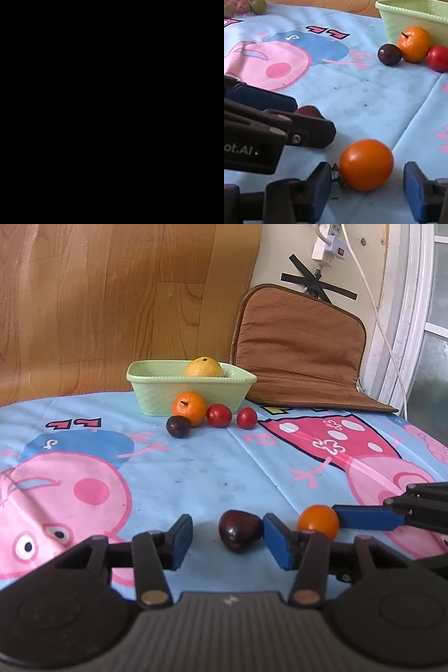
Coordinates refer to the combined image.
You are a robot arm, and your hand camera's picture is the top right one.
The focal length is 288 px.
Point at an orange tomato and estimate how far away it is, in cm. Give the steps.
Location: (366, 163)
Opposite edges: (338, 165), (393, 165)
Span in the image = 393 - 338 = 55 px
Real span ~ 2.8 cm
Depth = focal length * real span / span in the image = 288 * 2.8 / 55 = 14.7 cm
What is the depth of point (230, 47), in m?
0.341
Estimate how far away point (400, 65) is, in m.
0.311
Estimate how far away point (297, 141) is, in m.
0.155
